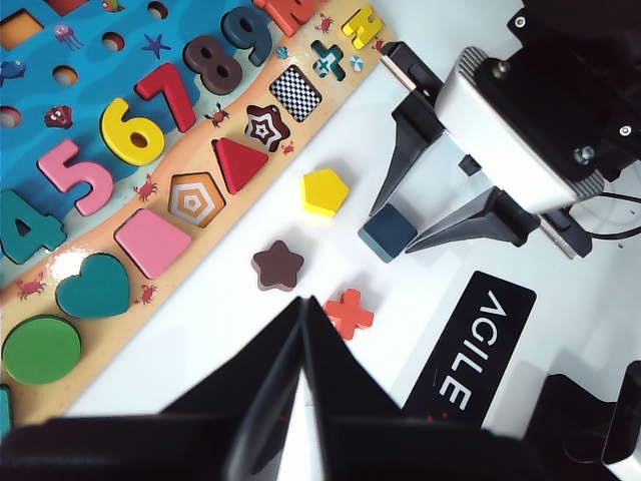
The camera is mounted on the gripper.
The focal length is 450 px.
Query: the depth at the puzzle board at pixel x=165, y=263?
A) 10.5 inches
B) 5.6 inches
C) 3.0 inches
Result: A)
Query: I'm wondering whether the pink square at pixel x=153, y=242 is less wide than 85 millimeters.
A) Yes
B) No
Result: A)
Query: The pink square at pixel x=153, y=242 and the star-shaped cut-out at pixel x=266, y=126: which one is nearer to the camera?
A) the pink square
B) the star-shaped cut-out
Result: A)
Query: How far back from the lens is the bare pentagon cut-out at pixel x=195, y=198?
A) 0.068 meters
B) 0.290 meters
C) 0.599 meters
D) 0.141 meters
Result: B)
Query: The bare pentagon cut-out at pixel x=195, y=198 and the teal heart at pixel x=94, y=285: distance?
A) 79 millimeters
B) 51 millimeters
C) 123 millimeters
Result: A)
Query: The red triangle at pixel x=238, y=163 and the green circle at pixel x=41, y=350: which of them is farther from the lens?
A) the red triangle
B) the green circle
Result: A)
